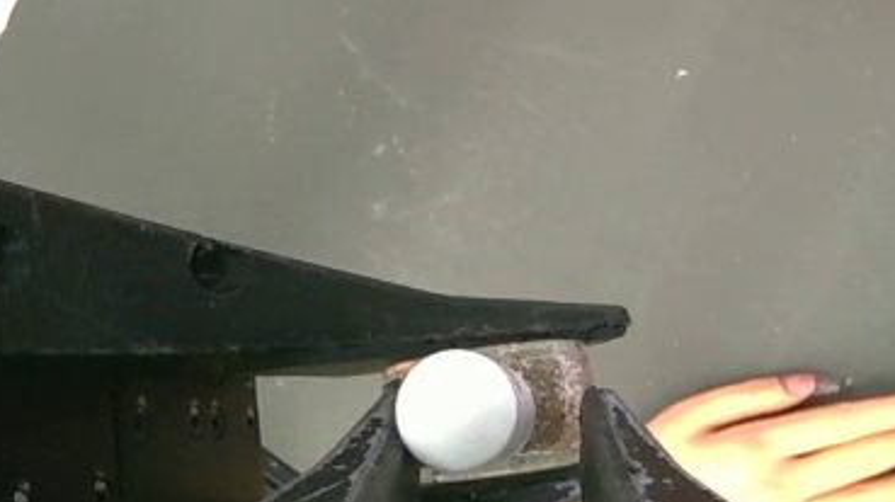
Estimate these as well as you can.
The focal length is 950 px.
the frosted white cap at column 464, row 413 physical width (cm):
1.7
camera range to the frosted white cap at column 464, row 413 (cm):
12.1
